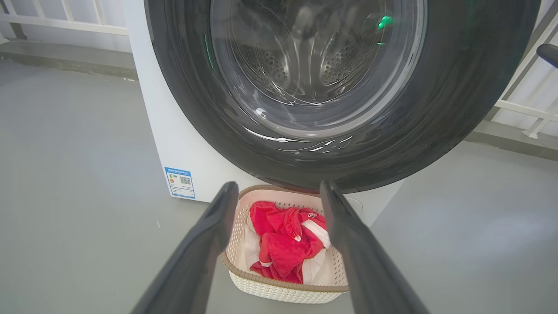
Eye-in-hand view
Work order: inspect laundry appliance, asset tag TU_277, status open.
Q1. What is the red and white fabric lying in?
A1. A woven-look basket

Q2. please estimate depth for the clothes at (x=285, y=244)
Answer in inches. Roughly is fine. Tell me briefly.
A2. It's 18 inches away.

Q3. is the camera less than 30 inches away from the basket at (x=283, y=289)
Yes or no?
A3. yes

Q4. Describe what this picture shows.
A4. A two-fingered gripper is held over a basket of red and white fabric on a grey floor, in front of a white washing machine.

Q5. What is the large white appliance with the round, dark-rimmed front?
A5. It is a front-loading washing machine.

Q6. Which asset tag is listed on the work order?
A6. The asset tag listed is TU_277.

